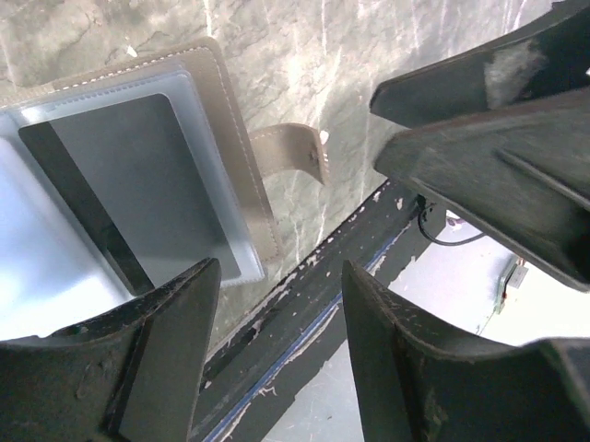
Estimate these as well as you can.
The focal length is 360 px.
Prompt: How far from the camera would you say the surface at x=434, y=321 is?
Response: 8.6 centimeters

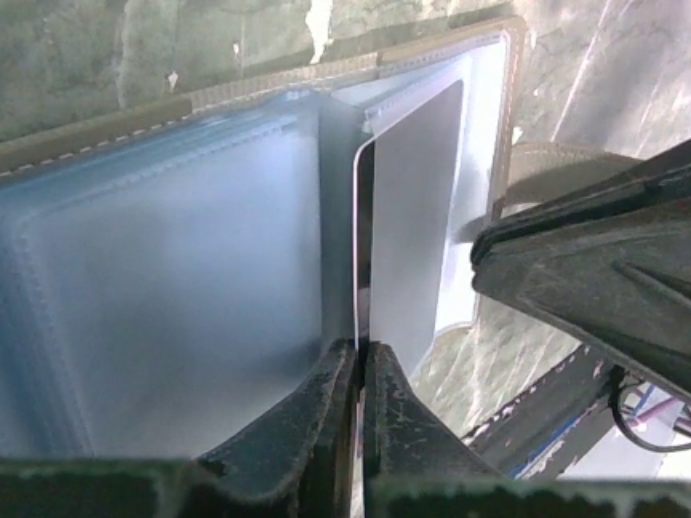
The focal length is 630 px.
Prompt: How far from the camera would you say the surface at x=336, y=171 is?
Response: 12.3 centimeters

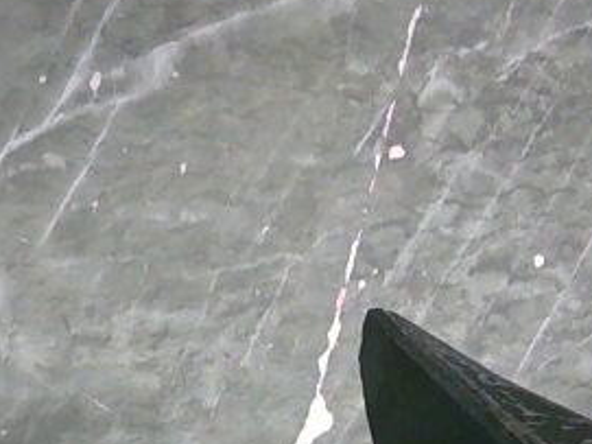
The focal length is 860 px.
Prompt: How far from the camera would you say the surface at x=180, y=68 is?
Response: 32.3 centimeters

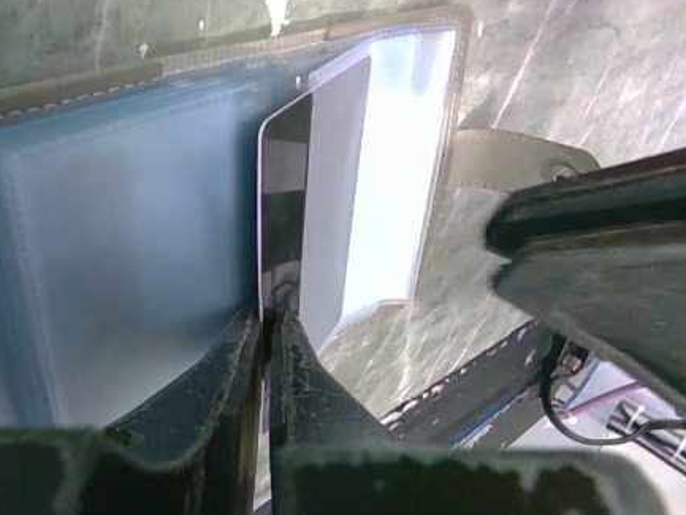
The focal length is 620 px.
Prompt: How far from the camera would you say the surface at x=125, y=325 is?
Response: 12.1 centimeters

